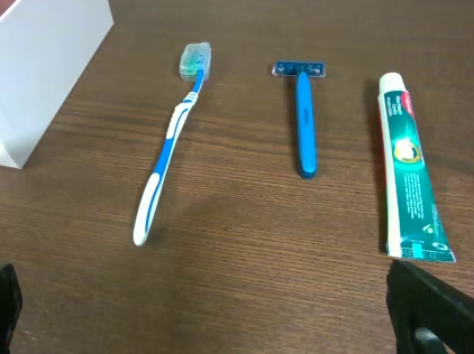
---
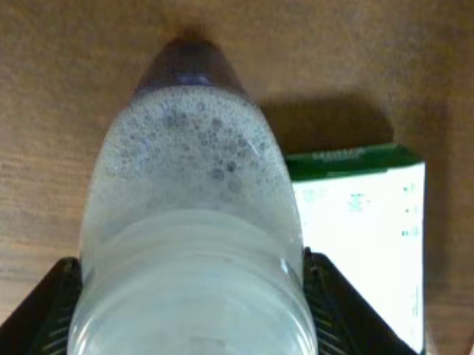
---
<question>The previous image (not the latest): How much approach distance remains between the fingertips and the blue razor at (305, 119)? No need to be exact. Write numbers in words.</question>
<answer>one hundred eighty-three millimetres</answer>
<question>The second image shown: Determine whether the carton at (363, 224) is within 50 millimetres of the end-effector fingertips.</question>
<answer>no</answer>
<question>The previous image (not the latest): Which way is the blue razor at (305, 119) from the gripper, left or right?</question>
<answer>right</answer>
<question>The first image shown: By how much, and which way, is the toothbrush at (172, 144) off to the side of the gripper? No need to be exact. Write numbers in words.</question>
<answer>left by seventeen millimetres</answer>
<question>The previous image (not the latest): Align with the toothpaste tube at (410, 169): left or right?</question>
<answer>right</answer>
